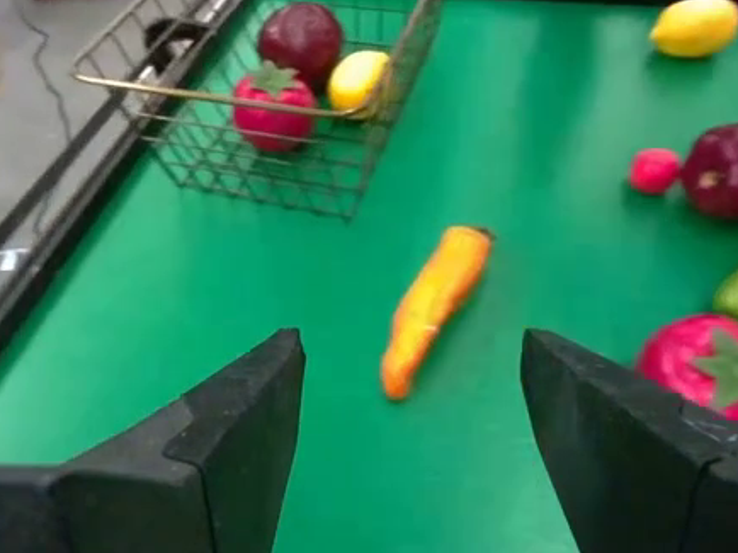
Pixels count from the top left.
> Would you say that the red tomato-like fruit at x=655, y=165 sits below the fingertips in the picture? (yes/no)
no
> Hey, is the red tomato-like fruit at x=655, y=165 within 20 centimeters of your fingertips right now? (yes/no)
no
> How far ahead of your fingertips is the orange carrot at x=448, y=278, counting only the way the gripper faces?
22.8 centimeters
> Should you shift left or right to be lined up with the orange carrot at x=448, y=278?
right
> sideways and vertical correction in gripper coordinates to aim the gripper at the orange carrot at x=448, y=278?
right: 4.2 centimeters; down: 7.8 centimeters
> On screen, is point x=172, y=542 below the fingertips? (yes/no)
yes
